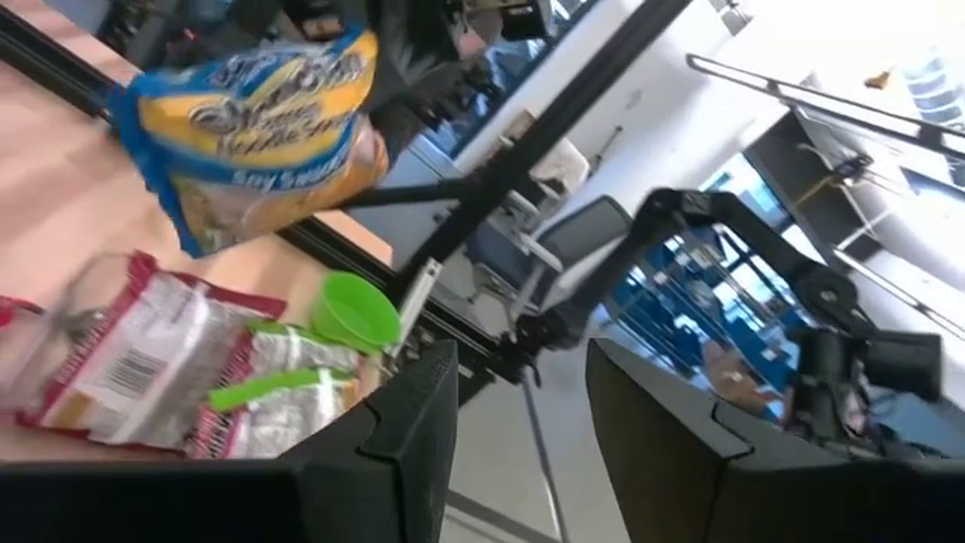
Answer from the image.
sideways offset of the tub seen at (100, 290) from fingertips ... 13 inches left
remaining fingertip advance to the tub seen at (100, 290) ... 11 inches
